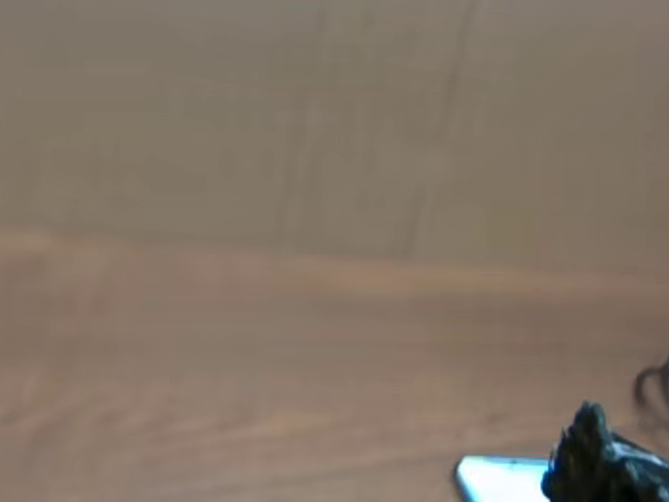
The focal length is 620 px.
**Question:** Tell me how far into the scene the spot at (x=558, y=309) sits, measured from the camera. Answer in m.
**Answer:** 0.652

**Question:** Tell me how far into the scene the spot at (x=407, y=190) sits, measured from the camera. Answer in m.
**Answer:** 0.663

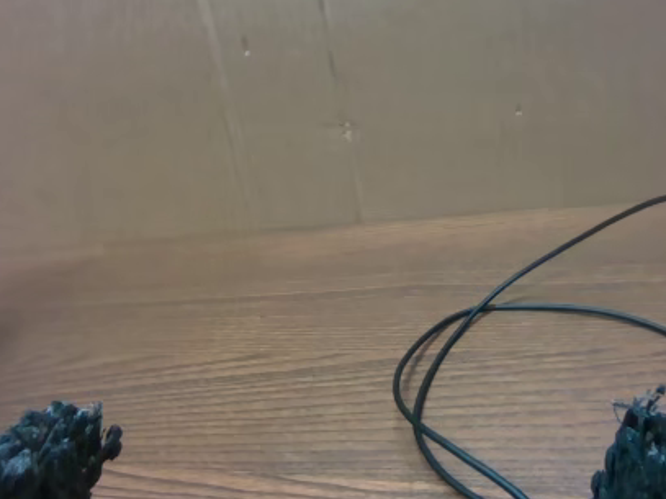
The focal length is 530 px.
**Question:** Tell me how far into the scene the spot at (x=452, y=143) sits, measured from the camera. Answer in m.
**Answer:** 0.590

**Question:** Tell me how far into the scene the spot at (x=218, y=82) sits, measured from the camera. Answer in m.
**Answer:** 0.633

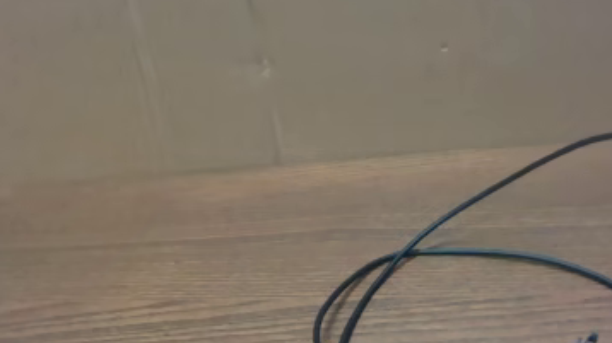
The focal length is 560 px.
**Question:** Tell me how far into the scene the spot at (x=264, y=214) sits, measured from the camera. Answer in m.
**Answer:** 0.555

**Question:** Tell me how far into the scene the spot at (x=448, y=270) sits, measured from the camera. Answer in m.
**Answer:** 0.426

